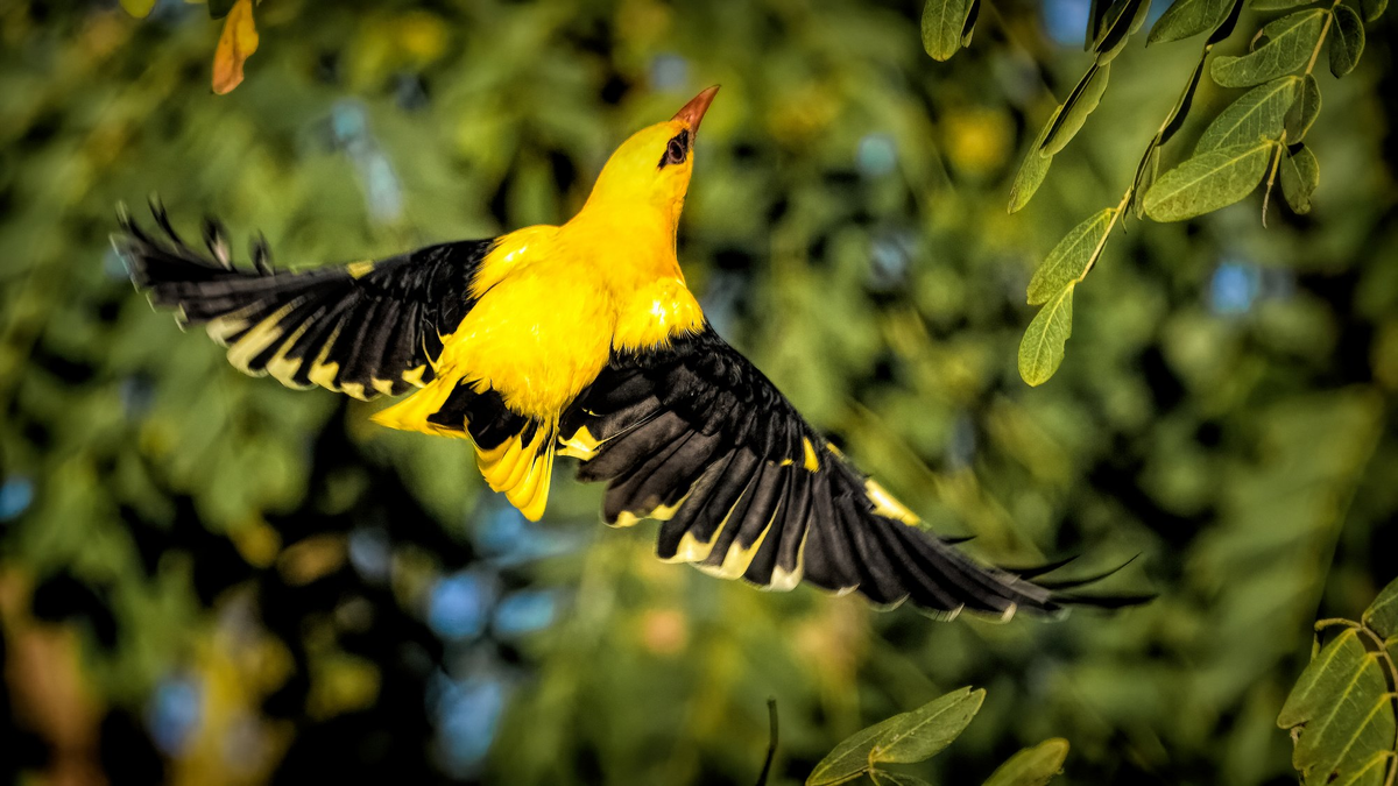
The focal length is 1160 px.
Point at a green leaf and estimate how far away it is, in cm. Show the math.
Pixel: (899, 737)
Endpoints: (806, 779), (985, 698)
Apparent span = sqrt((985 - 806)^2 + (779 - 698)^2) = 196 px
True span: about 6.5 cm
Depth = focal length * true span / apparent span = 1160 * 6.5 / 196 = 38.5 cm
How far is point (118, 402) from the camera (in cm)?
53.1
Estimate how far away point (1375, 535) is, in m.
0.511
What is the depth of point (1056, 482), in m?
0.526
